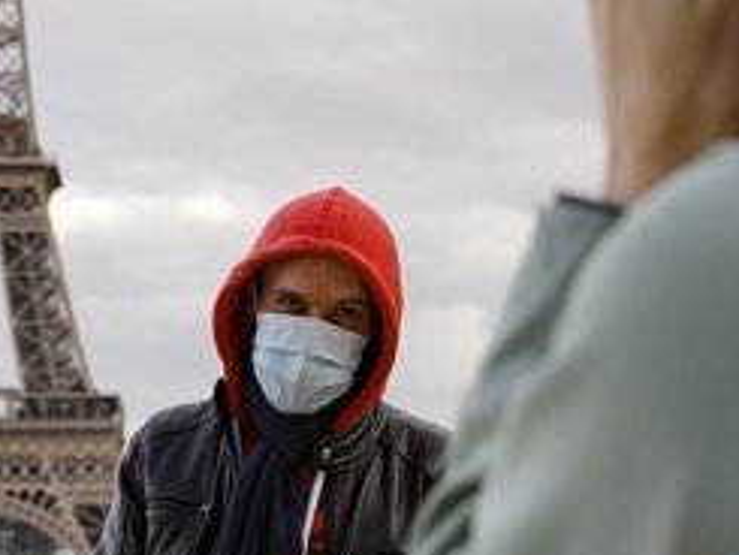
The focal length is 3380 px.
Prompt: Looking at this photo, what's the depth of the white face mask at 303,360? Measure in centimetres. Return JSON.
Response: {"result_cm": 439.4}

